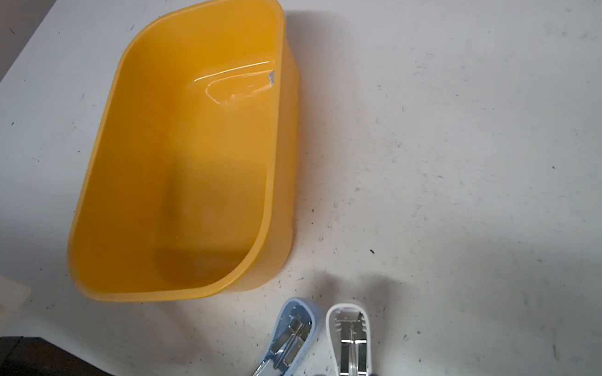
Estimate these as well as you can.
From where the picture was taken, point (x=23, y=43) is about 60.4 centimetres away.
Out of point (x=441, y=45) and point (x=0, y=191), closest to the camera is point (x=441, y=45).
Checking point (x=475, y=280) against point (x=340, y=136), the farther from the camera turns out to be point (x=340, y=136).
Behind point (x=554, y=150), at a greater camera distance, sits point (x=151, y=112), by 12.5 centimetres.
The real-world distance between point (x=151, y=112) and point (x=475, y=280) is approximately 32.2 centimetres.
